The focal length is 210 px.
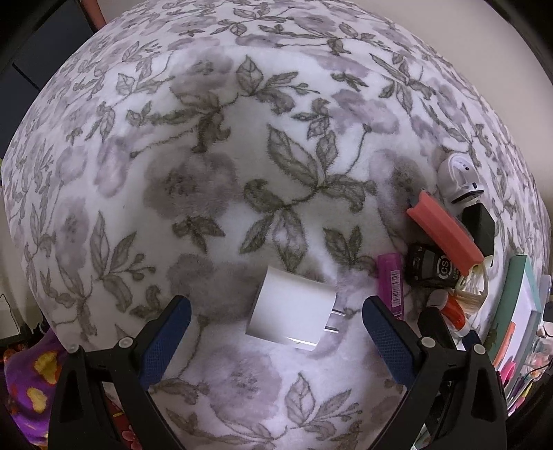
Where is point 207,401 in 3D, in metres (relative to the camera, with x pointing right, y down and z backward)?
(-0.052, 0.126, -0.122)

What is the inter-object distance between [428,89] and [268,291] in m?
0.295

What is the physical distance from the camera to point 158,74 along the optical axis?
14.5 cm

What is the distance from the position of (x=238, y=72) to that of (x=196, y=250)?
6.31 inches

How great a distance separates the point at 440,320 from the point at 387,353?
0.061m

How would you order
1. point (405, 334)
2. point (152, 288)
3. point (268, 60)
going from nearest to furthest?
point (405, 334) < point (152, 288) < point (268, 60)

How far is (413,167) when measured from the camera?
15.0cm

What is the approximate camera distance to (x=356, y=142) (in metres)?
0.148

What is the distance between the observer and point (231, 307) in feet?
0.431

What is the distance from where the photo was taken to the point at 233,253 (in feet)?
0.443

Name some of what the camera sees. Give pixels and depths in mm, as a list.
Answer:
- floral blanket (242, 166): 141 mm

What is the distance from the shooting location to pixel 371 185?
146 mm

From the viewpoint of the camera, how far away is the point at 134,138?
0.138 metres

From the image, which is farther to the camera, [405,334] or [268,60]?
[268,60]

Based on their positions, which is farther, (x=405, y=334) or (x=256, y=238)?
(x=256, y=238)

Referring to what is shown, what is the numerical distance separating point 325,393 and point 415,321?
9.3 centimetres

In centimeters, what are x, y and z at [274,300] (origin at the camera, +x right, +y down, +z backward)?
(-0.1, 3.3, -10.8)

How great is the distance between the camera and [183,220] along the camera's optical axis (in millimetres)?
135
